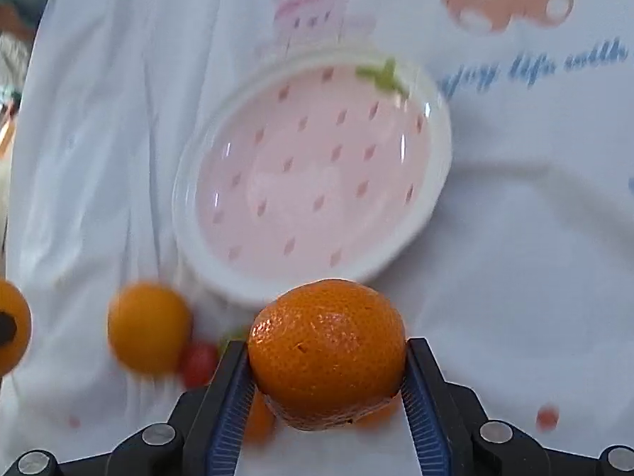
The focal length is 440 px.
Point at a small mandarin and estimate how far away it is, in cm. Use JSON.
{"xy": [327, 355], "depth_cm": 9.8}
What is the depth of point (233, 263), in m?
0.280
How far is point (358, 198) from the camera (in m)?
0.277
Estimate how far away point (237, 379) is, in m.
0.103
